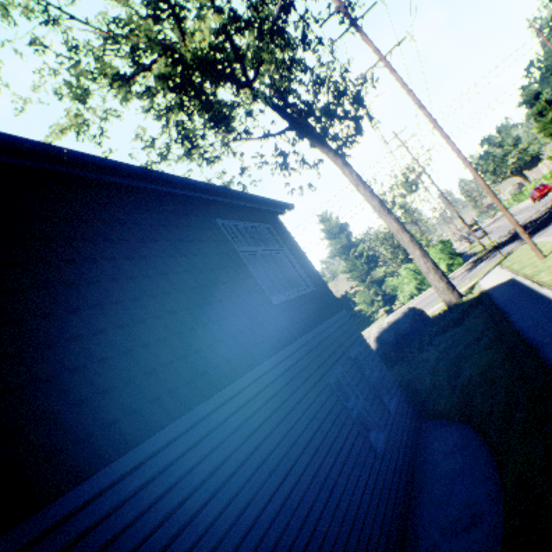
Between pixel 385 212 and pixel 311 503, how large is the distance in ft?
51.7

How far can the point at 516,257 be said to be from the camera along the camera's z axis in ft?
62.4

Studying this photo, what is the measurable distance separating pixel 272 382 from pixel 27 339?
143 inches

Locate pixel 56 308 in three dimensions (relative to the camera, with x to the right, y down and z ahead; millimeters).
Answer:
(-2097, 312, 4371)

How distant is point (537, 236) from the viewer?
2167cm

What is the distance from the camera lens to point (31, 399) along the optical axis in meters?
3.61

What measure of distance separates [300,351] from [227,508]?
3907 millimetres

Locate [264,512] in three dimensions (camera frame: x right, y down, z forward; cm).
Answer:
(-12, 255, 487)

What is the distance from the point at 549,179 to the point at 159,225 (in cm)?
6632

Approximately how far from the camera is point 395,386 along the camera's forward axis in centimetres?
1151

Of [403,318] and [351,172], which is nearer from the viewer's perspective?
[403,318]

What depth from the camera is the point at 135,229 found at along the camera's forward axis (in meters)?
6.36

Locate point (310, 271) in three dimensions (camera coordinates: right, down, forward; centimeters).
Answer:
(92, -13, 1188)

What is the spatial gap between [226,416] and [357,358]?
6.31m

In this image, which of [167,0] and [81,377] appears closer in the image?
[81,377]

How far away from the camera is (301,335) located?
8.72m

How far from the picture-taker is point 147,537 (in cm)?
365

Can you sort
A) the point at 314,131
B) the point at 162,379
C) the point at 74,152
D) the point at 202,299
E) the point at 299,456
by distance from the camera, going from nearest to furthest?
the point at 162,379
the point at 74,152
the point at 299,456
the point at 202,299
the point at 314,131

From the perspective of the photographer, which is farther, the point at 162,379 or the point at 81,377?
the point at 162,379

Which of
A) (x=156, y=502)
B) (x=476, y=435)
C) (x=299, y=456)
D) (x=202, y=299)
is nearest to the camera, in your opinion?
(x=156, y=502)

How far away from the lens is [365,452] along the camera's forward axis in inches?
305

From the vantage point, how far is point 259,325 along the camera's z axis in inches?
297

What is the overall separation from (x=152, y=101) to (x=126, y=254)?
16.9m
